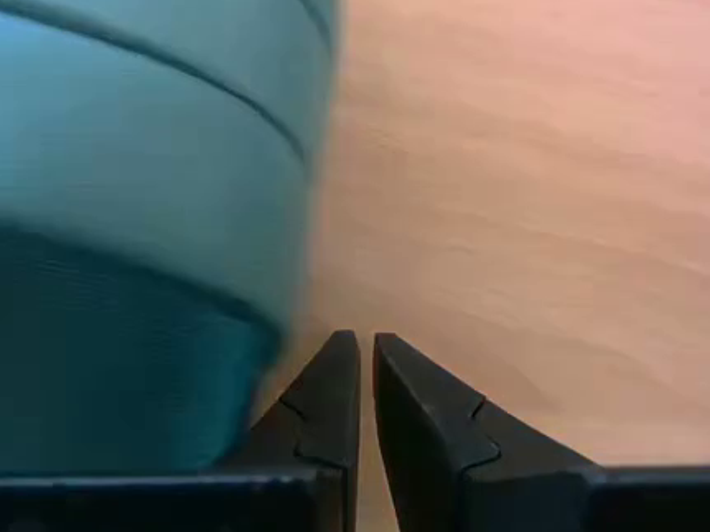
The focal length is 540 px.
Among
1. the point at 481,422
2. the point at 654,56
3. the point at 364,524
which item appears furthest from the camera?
the point at 654,56

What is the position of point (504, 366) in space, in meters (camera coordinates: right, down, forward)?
(0.034, 0.023, 0.122)

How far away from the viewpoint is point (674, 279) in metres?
0.134

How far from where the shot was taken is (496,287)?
124 mm

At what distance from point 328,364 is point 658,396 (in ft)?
0.291

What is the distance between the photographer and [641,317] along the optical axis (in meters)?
0.131

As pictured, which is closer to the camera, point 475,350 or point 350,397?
point 350,397

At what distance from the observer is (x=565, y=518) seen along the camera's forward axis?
4.2 cm

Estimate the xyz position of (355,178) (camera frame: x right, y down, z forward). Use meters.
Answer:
(0.000, -0.020, 0.120)

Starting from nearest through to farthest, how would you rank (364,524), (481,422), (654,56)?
(481,422)
(364,524)
(654,56)

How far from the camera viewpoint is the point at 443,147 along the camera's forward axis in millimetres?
126

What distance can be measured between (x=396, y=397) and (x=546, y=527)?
0.141 feet

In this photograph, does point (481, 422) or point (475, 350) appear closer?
point (481, 422)

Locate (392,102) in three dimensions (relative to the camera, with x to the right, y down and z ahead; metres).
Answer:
(0.009, -0.038, 0.124)

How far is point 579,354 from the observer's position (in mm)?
126

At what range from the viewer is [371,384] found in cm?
11.1

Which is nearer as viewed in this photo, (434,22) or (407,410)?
(407,410)

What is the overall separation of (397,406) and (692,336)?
0.089 meters

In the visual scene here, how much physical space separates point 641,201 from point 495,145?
0.040 m

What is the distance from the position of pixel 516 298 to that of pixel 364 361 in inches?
1.54

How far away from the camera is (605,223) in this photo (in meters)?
0.132

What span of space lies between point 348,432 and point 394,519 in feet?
0.195

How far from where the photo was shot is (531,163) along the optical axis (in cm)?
13.0
